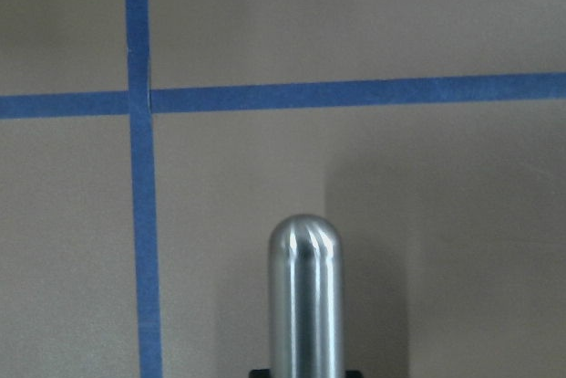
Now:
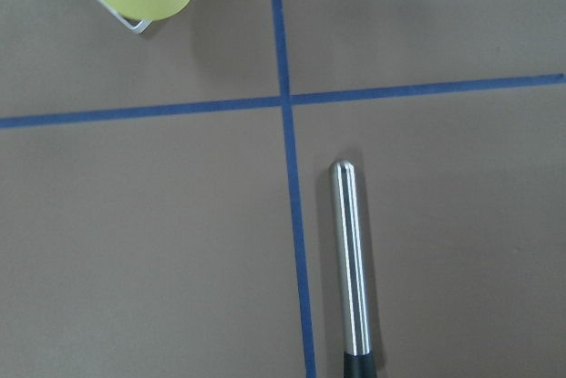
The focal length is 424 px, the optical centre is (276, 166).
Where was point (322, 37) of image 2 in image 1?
out of view
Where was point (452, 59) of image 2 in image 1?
[549, 17]
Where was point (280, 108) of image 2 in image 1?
[126, 118]
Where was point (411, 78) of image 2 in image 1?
[438, 59]
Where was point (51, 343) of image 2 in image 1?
out of view
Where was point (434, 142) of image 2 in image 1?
[485, 221]
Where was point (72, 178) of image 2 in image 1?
out of view
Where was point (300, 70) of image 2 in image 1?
[174, 35]
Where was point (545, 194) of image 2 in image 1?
out of view
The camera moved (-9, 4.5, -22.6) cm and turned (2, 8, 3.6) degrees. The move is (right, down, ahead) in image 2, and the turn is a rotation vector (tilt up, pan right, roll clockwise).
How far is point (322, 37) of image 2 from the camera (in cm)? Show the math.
Match in image 1: out of view, so can't triangulate
Estimated depth ≈ 39.2 cm
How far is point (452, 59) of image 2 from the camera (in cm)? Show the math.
Match in image 1: (549, 17)
Lens distortion: small
Corrected for the turn = (549, 17) rotated by (-2, -8, -3.6) degrees = (461, 30)
Disparity in y = 30 - 59 = -29 px
Pixels from centre = 30 - 166 = -136 px
Depth = (focal length × move down - pixels from centre × move ahead) / disparity = (424 × 4.5 - (-136) × (-22.6)) / (-29) = (1908 - 3073.6) / (-29) = -1165.6 / (-29) = 40.2 cm
